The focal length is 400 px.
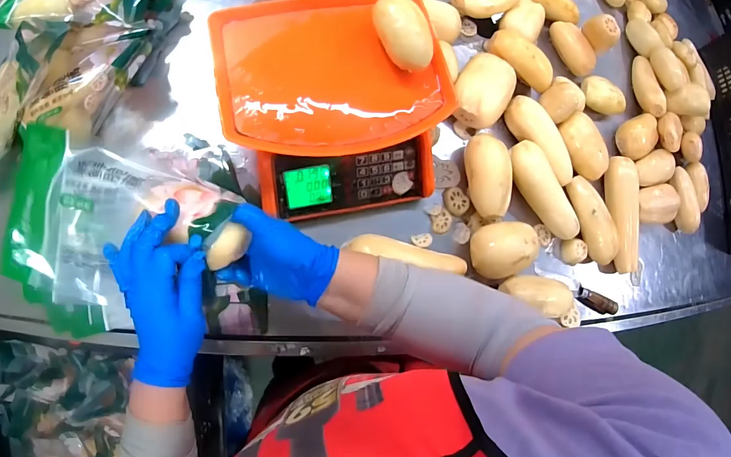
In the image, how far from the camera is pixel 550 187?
545 millimetres

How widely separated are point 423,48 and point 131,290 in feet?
1.321

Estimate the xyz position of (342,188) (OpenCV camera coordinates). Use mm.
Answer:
(-29, -51, 506)

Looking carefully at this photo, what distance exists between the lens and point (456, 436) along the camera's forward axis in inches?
8.51

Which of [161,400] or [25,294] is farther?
[25,294]

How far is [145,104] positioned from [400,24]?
1.273 feet

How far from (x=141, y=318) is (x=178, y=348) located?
0.044 m

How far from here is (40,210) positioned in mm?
342

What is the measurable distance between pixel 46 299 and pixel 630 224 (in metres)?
0.920

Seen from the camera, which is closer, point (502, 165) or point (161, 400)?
point (161, 400)

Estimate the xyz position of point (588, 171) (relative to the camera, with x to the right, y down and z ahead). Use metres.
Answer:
(0.380, -0.097, 0.586)

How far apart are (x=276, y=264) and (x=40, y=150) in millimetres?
316

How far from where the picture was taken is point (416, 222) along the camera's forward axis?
570 mm

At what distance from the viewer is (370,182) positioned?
516mm

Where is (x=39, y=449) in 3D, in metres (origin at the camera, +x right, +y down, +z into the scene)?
(-0.515, 0.368, 0.404)

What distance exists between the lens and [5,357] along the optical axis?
0.398 metres

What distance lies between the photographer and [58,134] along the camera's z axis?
0.346 m

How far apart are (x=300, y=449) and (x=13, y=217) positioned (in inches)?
16.40

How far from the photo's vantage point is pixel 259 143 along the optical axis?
0.425 meters

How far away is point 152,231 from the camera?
1.030ft
